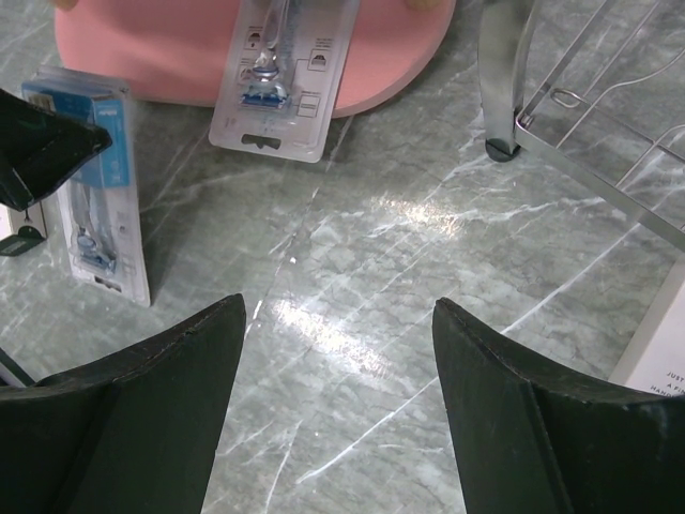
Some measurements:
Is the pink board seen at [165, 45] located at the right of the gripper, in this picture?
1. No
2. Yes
1. No

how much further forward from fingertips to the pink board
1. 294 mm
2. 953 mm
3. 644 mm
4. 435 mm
1. 294 mm

